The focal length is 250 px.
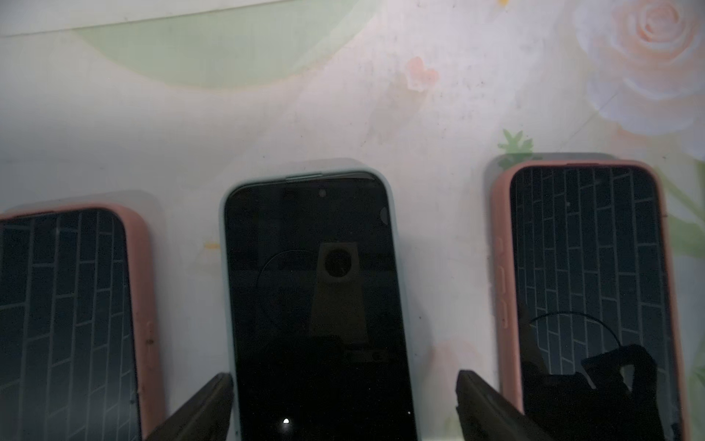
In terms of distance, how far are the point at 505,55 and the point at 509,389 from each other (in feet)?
0.488

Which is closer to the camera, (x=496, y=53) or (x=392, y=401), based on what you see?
(x=392, y=401)

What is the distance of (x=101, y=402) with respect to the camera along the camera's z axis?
0.096 meters

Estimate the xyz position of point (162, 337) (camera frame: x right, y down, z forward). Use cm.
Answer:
(-7.8, 4.0, 10.6)

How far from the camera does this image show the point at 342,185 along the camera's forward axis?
0.108 m

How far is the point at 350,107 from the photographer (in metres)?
0.118

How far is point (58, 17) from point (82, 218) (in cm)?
8.6

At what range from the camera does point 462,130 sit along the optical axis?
0.120m

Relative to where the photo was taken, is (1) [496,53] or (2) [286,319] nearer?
(2) [286,319]

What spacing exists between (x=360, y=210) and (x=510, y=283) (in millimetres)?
73

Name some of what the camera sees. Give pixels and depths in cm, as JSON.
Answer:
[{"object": "pale-cased phone", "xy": [313, 286], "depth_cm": 10.4}]

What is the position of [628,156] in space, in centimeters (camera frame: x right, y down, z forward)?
(14.3, -3.8, 12.4)

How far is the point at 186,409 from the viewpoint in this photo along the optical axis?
7.3 centimetres

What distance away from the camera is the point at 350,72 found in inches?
4.71

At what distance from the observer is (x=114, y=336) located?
0.098 m

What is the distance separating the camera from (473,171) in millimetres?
119

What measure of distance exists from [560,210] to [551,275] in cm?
2.8
